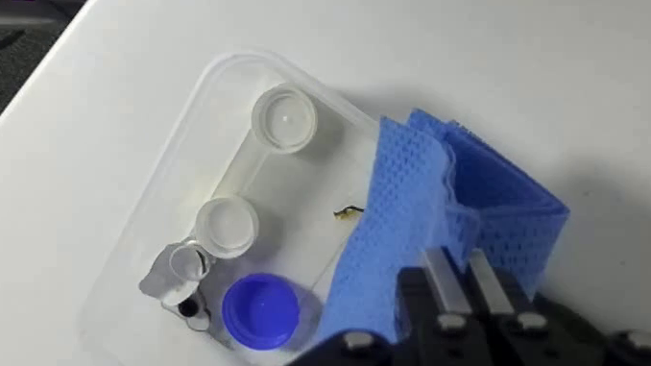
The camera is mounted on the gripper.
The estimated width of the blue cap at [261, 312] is 4.0cm.
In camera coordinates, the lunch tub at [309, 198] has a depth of 34.2cm.
